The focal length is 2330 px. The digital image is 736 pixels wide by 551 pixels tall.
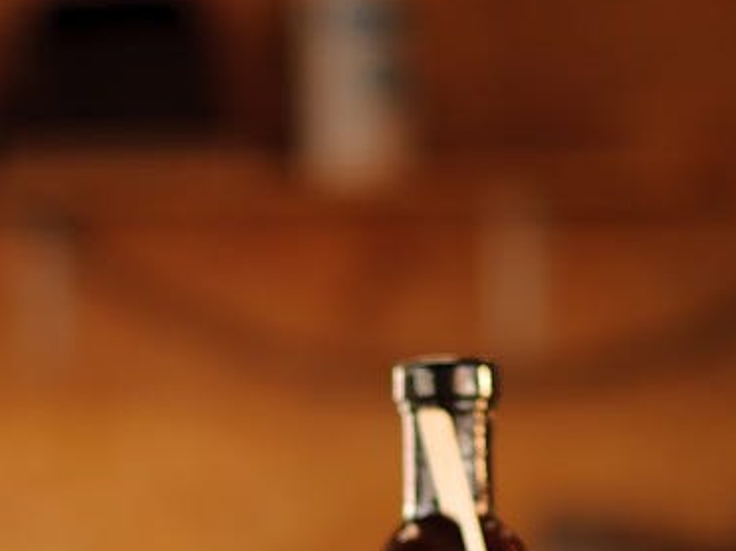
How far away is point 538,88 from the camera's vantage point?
3.02m

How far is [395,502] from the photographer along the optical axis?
2986mm

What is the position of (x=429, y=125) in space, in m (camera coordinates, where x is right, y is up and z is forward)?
(0.08, 0.19, 3.01)

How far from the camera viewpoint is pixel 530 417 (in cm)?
300

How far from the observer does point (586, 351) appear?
3008 millimetres

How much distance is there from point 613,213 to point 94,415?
0.72m

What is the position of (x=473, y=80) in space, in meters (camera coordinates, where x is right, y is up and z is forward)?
(0.14, 0.25, 3.01)

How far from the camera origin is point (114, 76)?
2779mm

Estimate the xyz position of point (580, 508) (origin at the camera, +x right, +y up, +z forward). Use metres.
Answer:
(0.27, -0.30, 3.00)

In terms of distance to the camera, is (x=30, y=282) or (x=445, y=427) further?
(x=30, y=282)

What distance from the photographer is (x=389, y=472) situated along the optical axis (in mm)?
3043

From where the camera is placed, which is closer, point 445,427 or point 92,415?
point 445,427

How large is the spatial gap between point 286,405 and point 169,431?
155 mm

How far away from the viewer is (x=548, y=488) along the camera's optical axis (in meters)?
2.99

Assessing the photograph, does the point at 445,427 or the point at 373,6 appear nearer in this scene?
the point at 445,427

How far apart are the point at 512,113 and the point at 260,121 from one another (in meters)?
0.33

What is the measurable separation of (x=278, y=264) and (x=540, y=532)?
1.57 ft

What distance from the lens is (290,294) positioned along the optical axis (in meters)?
3.01

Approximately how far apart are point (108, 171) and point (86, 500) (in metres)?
0.49

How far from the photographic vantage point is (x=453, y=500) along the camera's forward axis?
0.85 metres

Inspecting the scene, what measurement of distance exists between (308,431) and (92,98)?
1.77 feet
